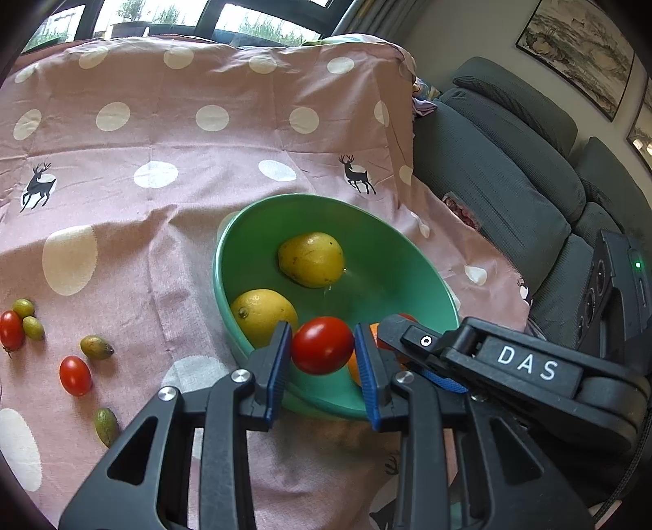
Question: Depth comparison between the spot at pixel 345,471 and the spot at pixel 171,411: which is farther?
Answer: the spot at pixel 345,471

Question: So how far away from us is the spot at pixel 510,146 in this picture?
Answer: 60.3 centimeters

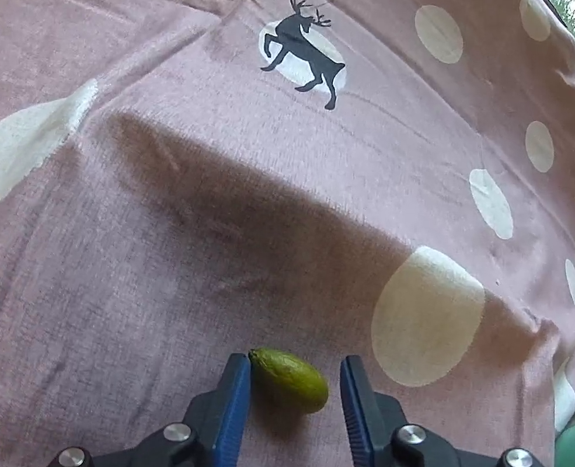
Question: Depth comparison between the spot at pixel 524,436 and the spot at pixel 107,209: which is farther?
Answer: the spot at pixel 524,436

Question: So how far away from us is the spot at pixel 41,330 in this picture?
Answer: 7.6 centimeters

